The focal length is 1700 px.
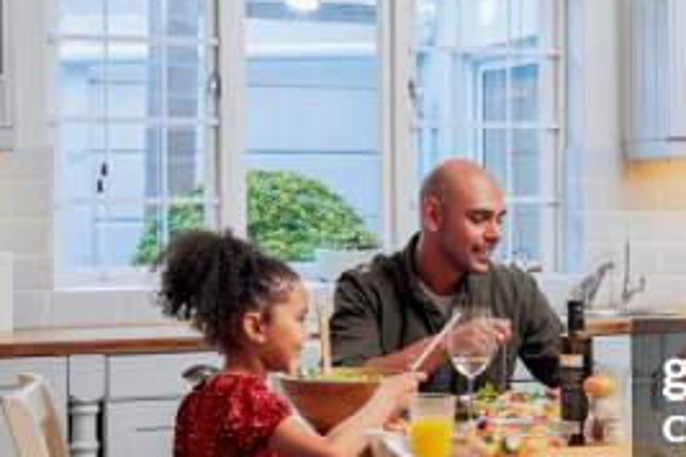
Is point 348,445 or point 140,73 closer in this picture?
point 348,445

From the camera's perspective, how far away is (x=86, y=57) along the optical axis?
5.30 meters

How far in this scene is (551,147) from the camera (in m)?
5.73

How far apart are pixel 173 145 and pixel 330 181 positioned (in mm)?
517

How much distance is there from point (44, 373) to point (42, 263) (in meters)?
0.66

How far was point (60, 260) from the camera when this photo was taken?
17.3ft

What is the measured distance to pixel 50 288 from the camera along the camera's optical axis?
5.10 meters

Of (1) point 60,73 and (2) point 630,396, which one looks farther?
(1) point 60,73

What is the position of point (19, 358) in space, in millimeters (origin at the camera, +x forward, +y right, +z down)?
(4470, -831, 335)

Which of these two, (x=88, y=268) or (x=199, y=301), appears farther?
(x=88, y=268)

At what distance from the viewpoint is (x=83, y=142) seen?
5303 mm

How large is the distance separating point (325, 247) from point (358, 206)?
0.18m

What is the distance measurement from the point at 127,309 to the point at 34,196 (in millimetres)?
433

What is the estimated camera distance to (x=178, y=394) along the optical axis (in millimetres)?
4616

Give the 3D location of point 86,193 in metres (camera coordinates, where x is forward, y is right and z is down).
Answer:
(5.30, -0.79, -0.11)

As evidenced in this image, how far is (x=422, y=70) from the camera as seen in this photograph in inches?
222

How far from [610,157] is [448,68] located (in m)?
0.62

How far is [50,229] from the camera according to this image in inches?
201

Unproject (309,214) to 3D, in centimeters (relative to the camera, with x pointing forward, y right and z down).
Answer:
(550, -11, -5)

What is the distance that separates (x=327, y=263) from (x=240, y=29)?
0.79 meters

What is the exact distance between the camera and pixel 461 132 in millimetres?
5673
